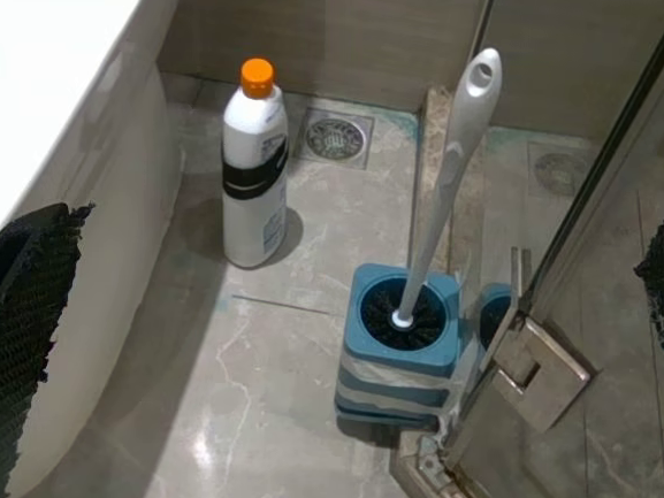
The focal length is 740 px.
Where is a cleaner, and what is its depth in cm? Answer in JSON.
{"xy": [256, 121], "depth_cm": 72.1}
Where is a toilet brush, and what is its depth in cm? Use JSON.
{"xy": [404, 339], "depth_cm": 65.9}
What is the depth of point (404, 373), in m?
0.652
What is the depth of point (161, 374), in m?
0.812
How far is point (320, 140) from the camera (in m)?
1.033
